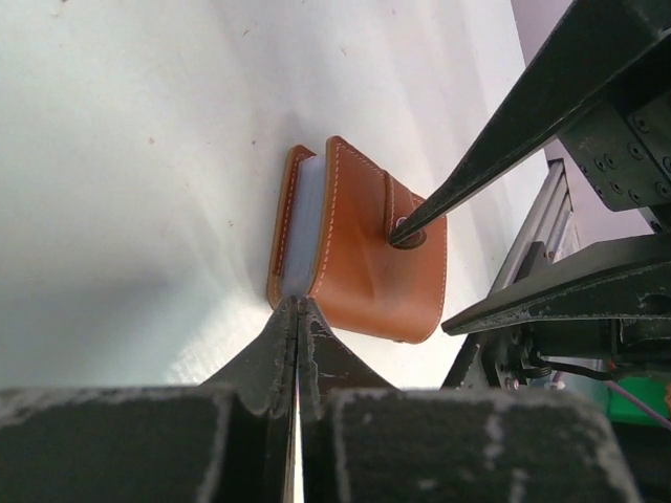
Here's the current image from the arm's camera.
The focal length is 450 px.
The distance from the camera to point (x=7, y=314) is four inches.
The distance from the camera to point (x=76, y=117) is five inches.
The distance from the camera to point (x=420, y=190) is twelve inches.
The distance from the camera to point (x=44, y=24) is five inches.
